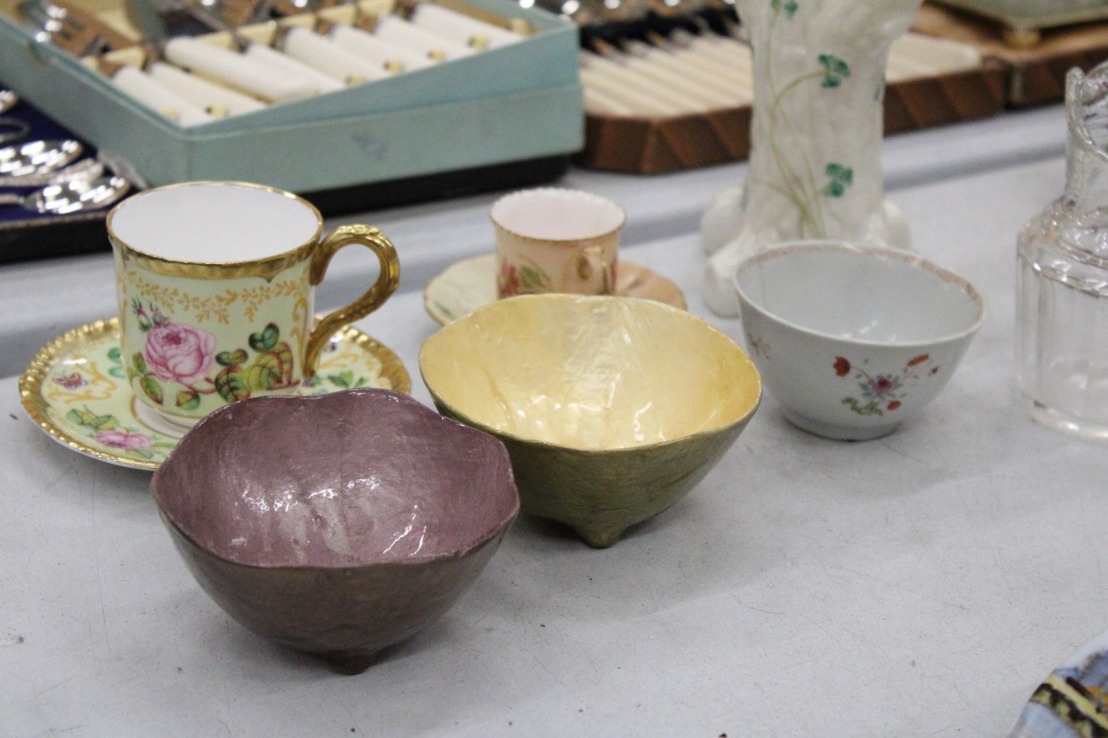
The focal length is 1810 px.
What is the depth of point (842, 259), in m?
0.69
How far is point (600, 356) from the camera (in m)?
0.64
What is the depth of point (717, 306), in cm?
74.4
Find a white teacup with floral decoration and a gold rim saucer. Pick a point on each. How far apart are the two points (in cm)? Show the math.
White teacup with floral decoration: pixel (227, 292), depth ≈ 58.9 cm
Gold rim saucer: pixel (122, 424), depth ≈ 62.3 cm
Offset in the image plane ≈ 6.1 cm
Depth offset = 62.3 - 58.9 = 3.4 cm
Distance = sqrt(offset in the image plane^2 + depth offset^2) = sqrt(6.1^2 + 3.4^2) = 7.0 cm
